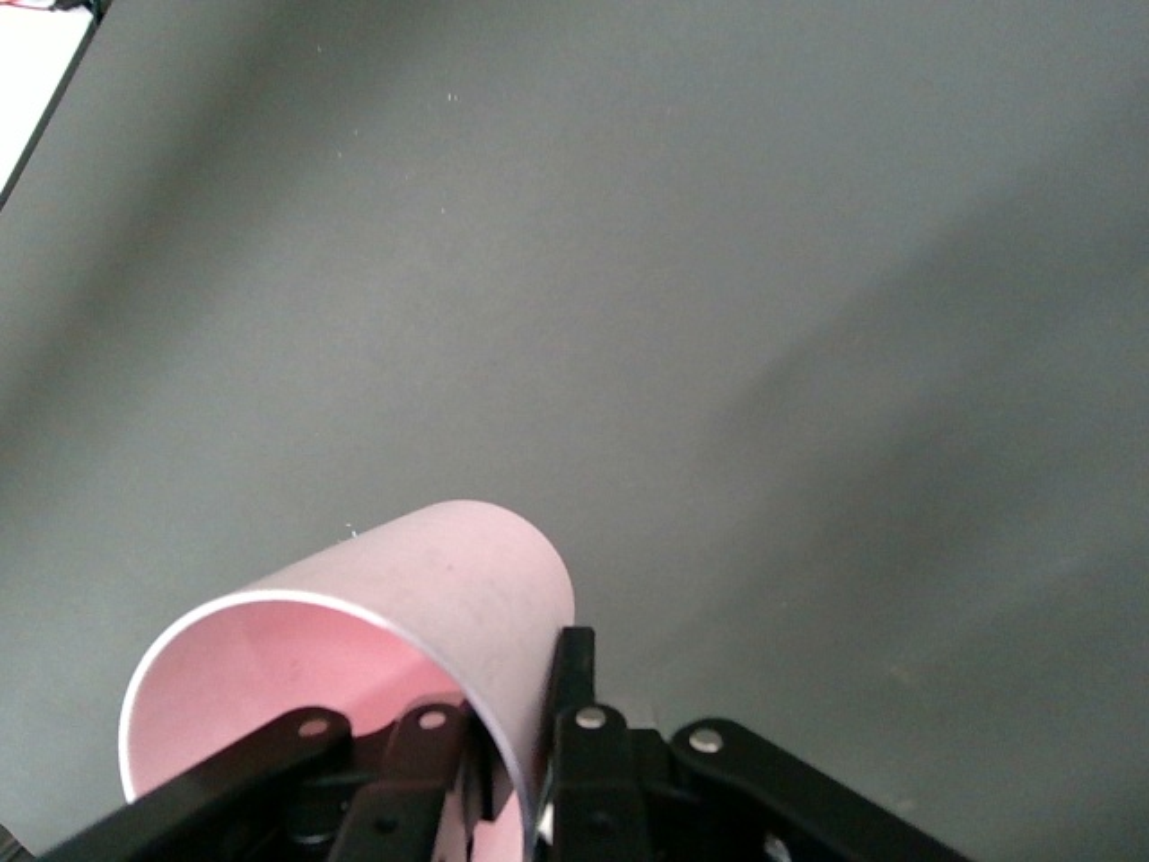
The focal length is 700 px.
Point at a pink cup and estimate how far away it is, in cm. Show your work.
Pixel: (444, 600)
Edges: (169, 627), (544, 693)
Size in pixels = √((544 - 169)² + (693 - 627)²) = 381 px
True size ≈ 7.1 cm
Distance = focal length × true size / size in pixels = 700 × 7.1 / 381 = 13.0 cm
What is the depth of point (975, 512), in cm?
54.3
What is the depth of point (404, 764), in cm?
10.2
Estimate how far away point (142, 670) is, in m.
0.13
